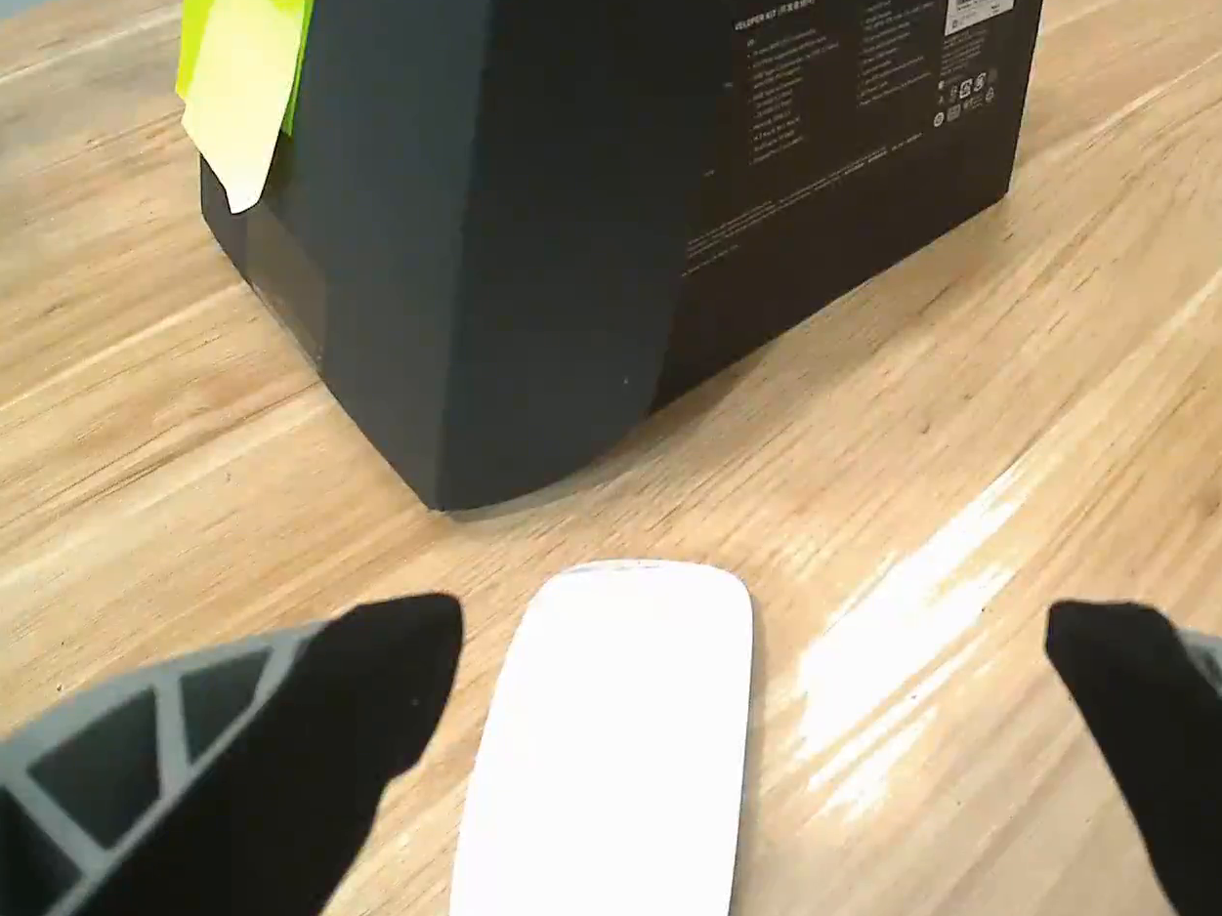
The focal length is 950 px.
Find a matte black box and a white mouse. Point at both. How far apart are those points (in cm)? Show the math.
Matte black box: at (599, 114), depth ≈ 21.6 cm
White mouse: at (615, 800), depth ≈ 19.3 cm
Difference across the image ≈ 14.9 cm
Depth difference = 21.6 - 19.3 = 2.3 cm
Straight-line distance = sqrt(difference across the image^2 + depth difference^2) = sqrt(14.9^2 + 2.3^2) = 15.1 cm
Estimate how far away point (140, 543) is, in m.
0.26
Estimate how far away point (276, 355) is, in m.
0.33
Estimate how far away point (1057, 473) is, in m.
0.28
